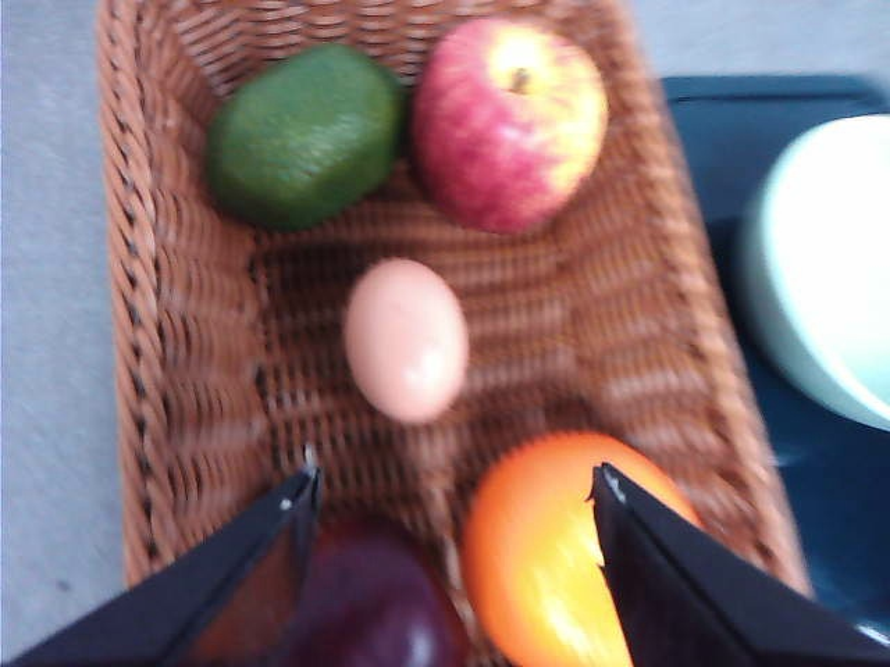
Q: Give me the width of the egg at [406, 341], please.
A: In reality, the egg at [406, 341] is 0.044 m wide.
Q: In the real world, how long is the green avocado?
A: The length of the green avocado is about 0.078 m.
